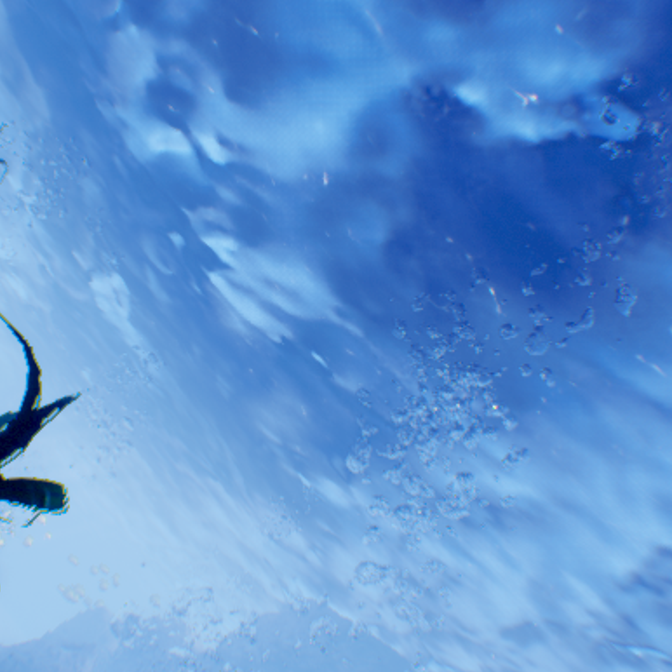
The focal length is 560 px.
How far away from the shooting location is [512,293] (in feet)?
29.3

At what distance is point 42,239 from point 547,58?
2020 centimetres

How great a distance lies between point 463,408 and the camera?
37.0 ft

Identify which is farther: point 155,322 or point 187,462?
point 187,462

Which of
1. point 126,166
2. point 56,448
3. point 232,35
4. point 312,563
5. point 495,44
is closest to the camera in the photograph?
point 495,44

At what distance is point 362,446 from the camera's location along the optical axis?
1468 centimetres

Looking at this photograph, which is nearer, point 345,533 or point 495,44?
point 495,44

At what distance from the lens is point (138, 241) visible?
15727mm

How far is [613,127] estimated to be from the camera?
6681mm

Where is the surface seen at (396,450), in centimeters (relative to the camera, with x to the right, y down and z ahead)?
(134, 269, 1378)

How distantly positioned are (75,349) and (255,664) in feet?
55.1

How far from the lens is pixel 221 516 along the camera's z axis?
27.9 meters

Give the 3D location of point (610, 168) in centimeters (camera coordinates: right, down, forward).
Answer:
(318, -201, 698)

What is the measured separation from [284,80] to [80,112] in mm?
7441

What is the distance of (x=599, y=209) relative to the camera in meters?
7.36

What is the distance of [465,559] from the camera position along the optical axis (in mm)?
14867

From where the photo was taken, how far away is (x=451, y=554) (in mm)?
15160

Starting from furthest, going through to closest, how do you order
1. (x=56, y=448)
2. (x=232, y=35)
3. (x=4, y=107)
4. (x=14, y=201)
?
1. (x=56, y=448)
2. (x=14, y=201)
3. (x=4, y=107)
4. (x=232, y=35)

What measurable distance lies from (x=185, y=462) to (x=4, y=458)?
2576 cm

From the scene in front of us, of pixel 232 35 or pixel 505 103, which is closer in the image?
pixel 505 103

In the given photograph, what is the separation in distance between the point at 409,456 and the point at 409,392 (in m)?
2.25

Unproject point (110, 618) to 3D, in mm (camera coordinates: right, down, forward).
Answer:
(-11947, 14820, 28690)

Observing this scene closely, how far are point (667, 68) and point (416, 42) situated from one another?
2.87 meters
